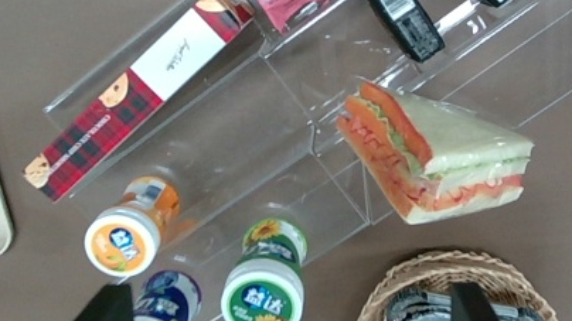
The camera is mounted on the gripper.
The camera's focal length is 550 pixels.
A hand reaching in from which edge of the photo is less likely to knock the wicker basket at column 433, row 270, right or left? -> left
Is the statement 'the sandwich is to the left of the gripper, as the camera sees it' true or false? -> false
